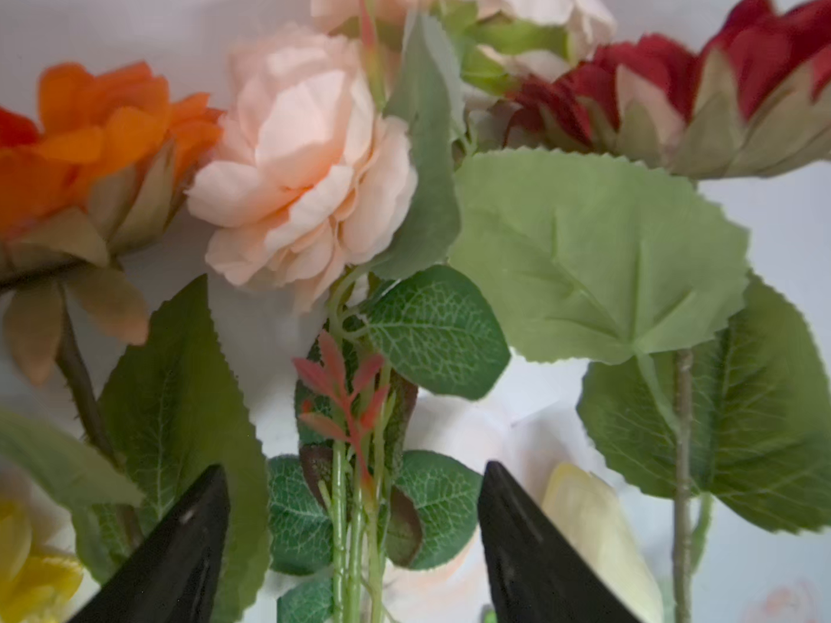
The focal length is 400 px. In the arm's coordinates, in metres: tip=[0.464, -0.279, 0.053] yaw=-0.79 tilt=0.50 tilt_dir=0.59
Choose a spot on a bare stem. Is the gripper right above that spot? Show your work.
Bare stem: pixel (683, 524)
Where the gripper would land: (353, 458)
Error right in the picture ~ 0.107 m
Error up in the picture ~ -0.027 m
Picture right, in the arm's axes = (cos(yaw), sin(yaw)) = (cos(-0.79), sin(-0.79)) = (0.704, -0.710)
Picture up, in the arm's axes = (-sin(yaw), cos(yaw)) = (0.710, 0.704)
Move = error right * picture right + error up * picture up = 0.107 * (0.704, -0.710) + (-0.027) * (0.710, 0.704) = (0.056, -0.095) m
New position = tip + move = (0.464, -0.279) + (0.056, -0.095) = (0.520, -0.374) m
Distance to move = sqrt(0.056**2 + (-0.095)**2) = 0.110 m
Lined up (within 0.02 m)? 0.110 >= 0.02, so no
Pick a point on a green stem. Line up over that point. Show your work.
Green stem: pixel (706, 497)
Where the gripper would land: (353, 458)
Error right in the picture ~ 0.117 m
Error up in the picture ~ -0.020 m
Picture right, in the arm's axes = (cos(yaw), sin(yaw)) = (cos(-0.79), sin(-0.79)) = (0.704, -0.710)
Picture up, in the arm's axes = (-sin(yaw), cos(yaw)) = (0.710, 0.704)
Move = error right * picture right + error up * picture up = 0.117 * (0.704, -0.710) + (-0.020) * (0.710, 0.704) = (0.068, -0.097) m
New position = tip + move = (0.464, -0.279) + (0.068, -0.097) = (0.532, -0.376) m
Distance to move = sqrt(0.068**2 + (-0.097)**2) = 0.118 m
Already lined up (within 0.02 m)? 0.118 >= 0.02, so no
